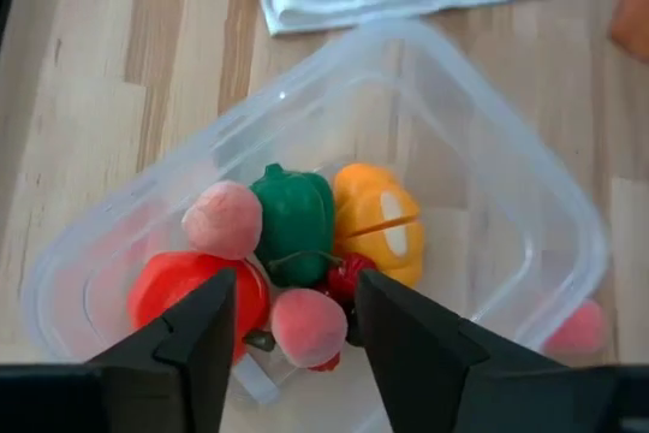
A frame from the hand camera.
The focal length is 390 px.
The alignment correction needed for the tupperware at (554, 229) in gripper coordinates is 15.4 cm to the right and 2.5 cm down.
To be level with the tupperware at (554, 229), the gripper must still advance 11.1 cm.
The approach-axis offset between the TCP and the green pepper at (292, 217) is 6.4 cm.
